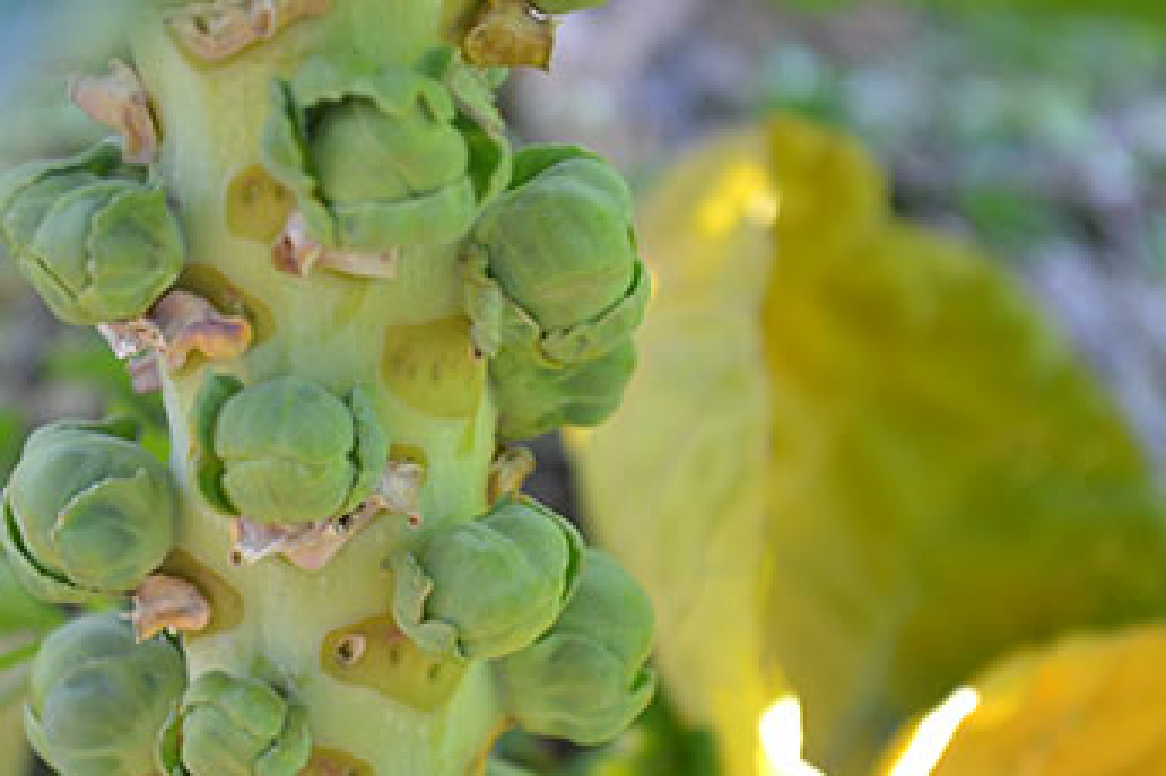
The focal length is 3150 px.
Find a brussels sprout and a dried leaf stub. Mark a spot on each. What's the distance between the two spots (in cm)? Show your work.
Brussels sprout: at (381, 154), depth ~ 41.6 cm
Dried leaf stub: at (252, 8), depth ~ 42.2 cm
Difference in the image plane ~ 2.7 cm
Depth difference = 42.2 - 41.6 = 0.6 cm
Straight-line distance = sqrt(difference in the image plane**2 + depth difference**2) = sqrt(2.7**2 + 0.6**2) = 2.8 cm
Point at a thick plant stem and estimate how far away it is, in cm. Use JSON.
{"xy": [286, 604], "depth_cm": 46.0}
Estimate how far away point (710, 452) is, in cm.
65.2
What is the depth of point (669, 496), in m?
0.66
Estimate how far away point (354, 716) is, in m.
0.47
